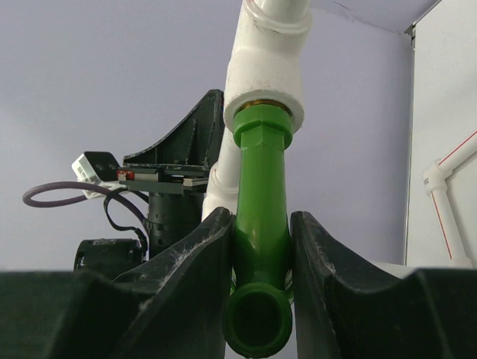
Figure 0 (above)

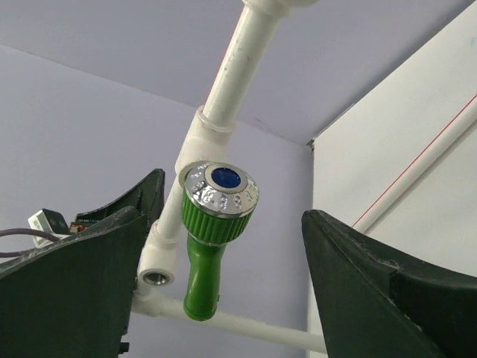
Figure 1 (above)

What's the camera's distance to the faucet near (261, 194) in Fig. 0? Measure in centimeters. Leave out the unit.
12.4
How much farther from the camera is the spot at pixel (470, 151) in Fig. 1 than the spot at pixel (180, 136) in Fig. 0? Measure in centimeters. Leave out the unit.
11.8
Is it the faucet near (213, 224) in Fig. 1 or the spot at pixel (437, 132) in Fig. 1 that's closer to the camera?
faucet near (213, 224) in Fig. 1
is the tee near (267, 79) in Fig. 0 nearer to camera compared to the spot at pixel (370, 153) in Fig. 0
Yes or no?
Yes
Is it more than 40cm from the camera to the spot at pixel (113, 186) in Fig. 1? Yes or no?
Yes
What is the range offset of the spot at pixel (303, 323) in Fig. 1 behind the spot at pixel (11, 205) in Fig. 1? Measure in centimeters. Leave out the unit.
13.4
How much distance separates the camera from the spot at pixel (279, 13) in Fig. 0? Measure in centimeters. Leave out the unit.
13.7
